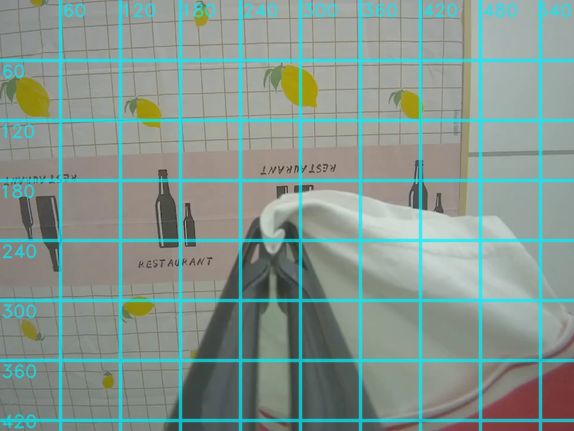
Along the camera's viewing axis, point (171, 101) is 60.3 cm out.
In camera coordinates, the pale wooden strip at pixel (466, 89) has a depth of 68.8 cm.
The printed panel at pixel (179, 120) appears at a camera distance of 61.2 cm.
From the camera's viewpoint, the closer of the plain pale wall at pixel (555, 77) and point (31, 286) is point (31, 286).
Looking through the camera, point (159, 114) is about 60.4 cm away.
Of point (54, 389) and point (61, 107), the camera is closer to point (61, 107).
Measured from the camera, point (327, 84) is 64.5 cm away.
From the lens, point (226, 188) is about 64.9 cm away.
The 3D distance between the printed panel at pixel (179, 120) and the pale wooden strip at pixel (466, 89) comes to 65.6 cm.
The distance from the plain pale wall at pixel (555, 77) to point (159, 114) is 105.8 cm.
